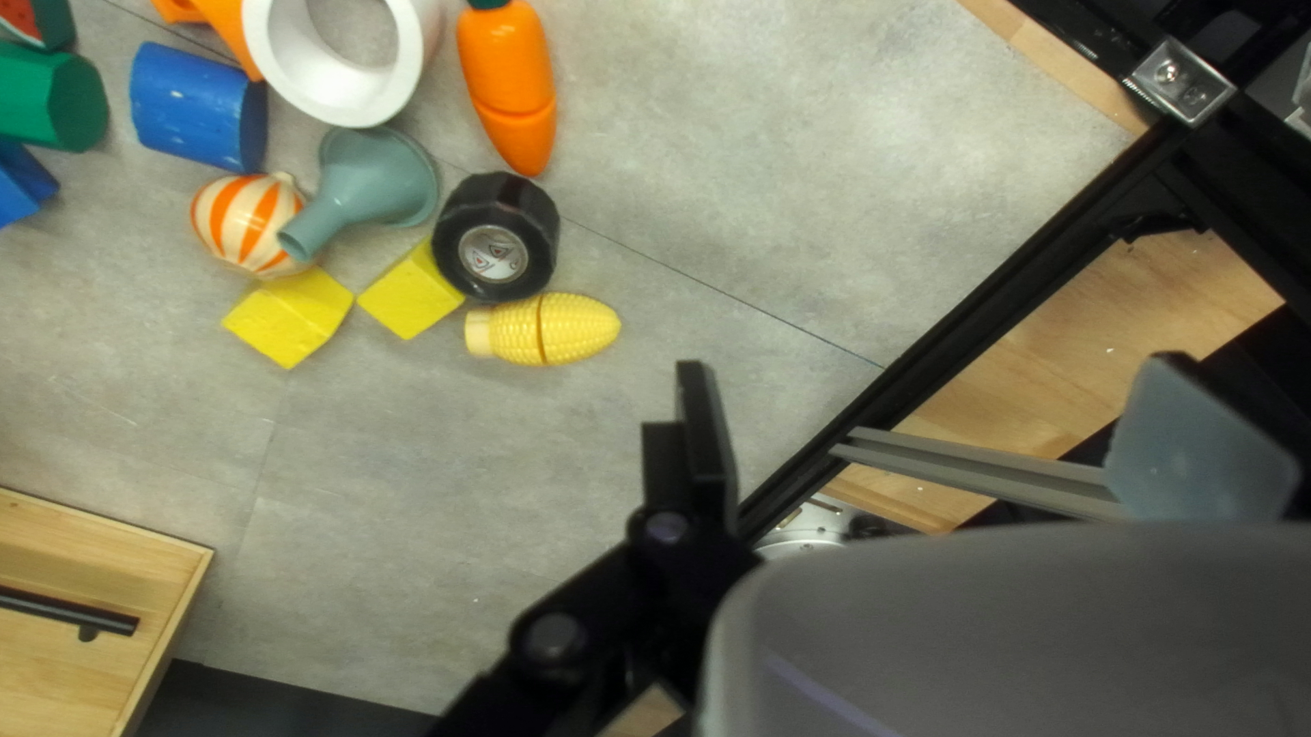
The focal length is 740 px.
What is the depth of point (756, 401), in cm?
43.9
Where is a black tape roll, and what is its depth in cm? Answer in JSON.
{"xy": [498, 224], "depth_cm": 32.2}
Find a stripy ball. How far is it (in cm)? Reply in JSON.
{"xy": [243, 205], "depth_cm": 30.9}
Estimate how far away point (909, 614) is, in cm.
7.3
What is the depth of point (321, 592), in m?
0.604
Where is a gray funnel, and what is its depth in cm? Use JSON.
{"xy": [379, 188], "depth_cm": 32.3}
